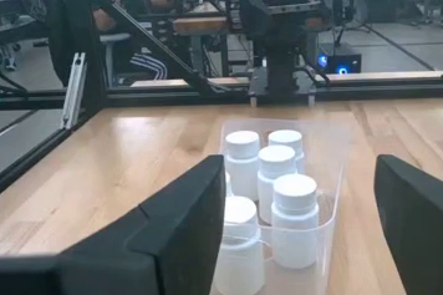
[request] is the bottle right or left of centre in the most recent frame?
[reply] Right.
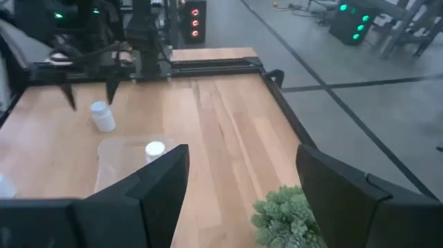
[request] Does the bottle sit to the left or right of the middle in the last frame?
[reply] Left.
